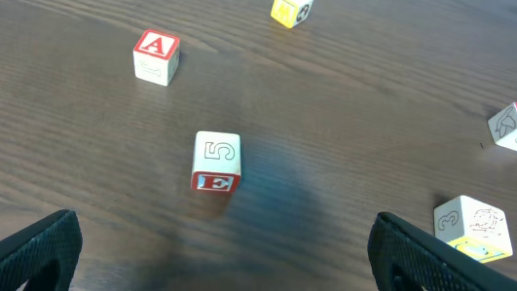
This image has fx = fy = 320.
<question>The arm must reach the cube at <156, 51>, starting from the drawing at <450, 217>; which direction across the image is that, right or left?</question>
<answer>left</answer>
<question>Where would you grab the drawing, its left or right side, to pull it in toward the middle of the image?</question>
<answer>left</answer>
